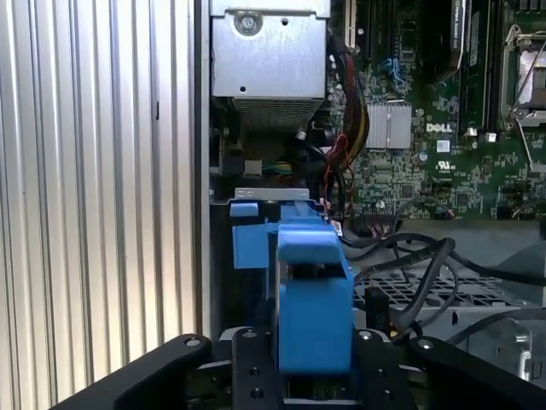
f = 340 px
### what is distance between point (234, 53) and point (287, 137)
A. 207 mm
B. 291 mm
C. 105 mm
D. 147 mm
D.

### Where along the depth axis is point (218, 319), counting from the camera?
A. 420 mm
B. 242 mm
B.

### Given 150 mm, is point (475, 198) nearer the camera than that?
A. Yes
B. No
B.

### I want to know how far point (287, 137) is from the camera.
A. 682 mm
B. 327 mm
B.

